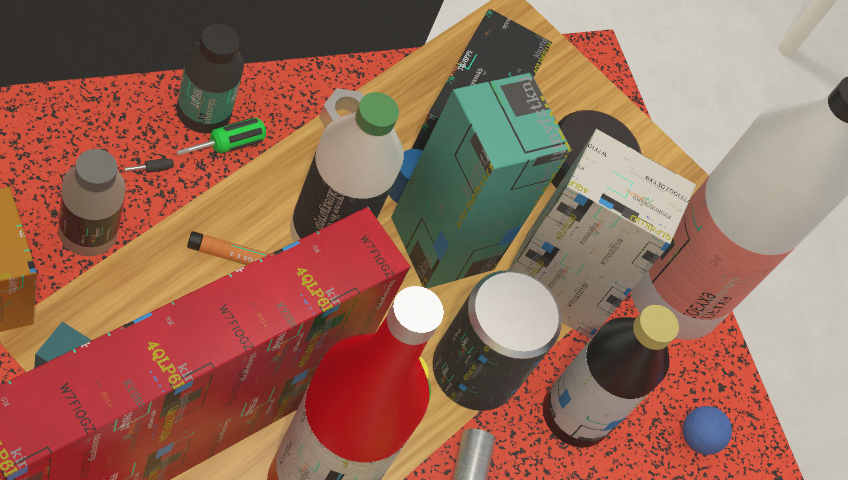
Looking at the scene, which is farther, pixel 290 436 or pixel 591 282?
pixel 591 282

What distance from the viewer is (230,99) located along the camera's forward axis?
118.2 cm

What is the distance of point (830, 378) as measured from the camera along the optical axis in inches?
80.64

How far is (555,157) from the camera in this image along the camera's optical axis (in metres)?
1.060

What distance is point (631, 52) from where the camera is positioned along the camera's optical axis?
7.390 feet

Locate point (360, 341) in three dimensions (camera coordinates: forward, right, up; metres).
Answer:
(0.901, -0.040, -0.064)

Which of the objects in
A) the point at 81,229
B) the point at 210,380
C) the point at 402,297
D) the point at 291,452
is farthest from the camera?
the point at 81,229

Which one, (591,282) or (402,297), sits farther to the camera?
(591,282)

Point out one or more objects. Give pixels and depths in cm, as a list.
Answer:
- can [496, 340]: 106.0 cm
- bottle [91, 204]: 106.7 cm

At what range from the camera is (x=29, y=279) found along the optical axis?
3.351ft

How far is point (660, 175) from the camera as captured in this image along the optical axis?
110.1cm

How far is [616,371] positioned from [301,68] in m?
0.414

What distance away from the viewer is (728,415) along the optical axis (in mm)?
1213

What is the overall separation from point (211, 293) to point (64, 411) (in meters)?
0.122

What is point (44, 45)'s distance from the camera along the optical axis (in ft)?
5.361

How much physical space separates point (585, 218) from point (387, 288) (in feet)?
0.629

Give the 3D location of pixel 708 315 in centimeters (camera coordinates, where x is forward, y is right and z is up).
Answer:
(119.8, 23.8, -6.3)

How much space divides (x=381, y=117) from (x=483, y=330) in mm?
174
